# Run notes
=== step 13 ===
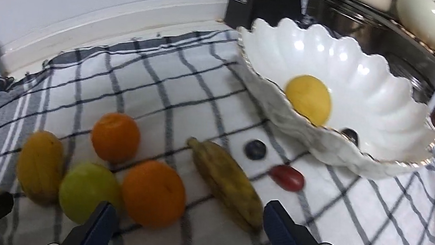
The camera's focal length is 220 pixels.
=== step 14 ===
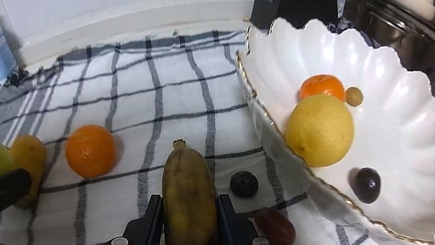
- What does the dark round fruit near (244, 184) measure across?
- 2.2cm
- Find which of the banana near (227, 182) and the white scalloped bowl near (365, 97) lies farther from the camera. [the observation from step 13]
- the white scalloped bowl
